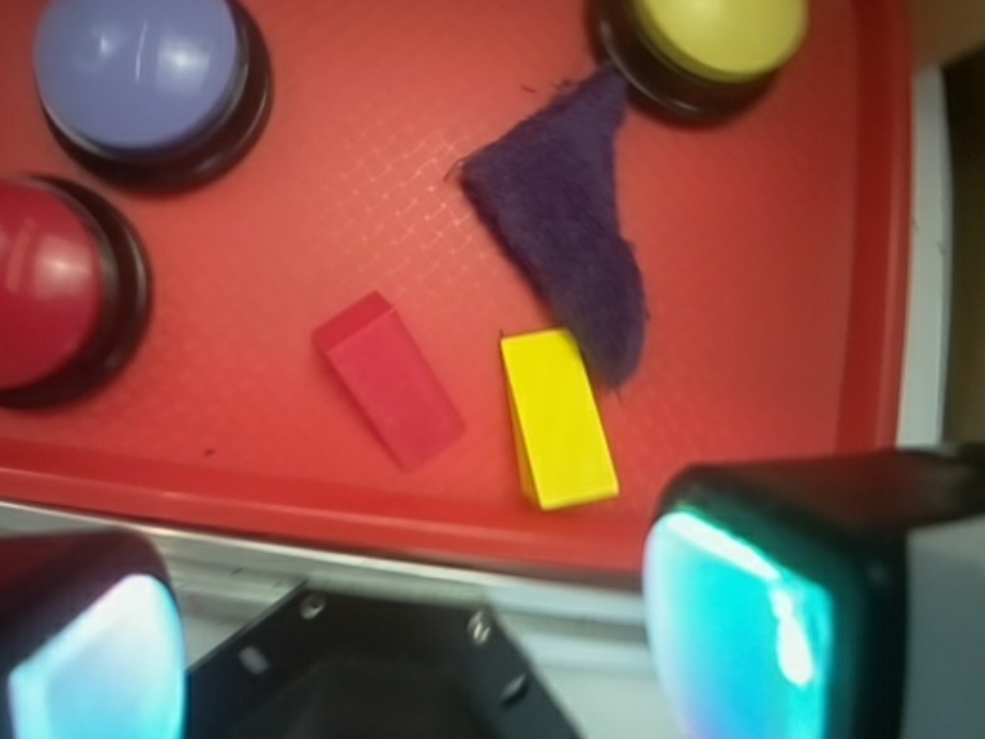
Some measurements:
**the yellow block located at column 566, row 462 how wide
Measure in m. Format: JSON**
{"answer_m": 0.032}

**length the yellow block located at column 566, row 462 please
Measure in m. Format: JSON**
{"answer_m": 0.066}

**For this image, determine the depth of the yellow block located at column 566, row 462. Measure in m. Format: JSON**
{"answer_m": 0.234}

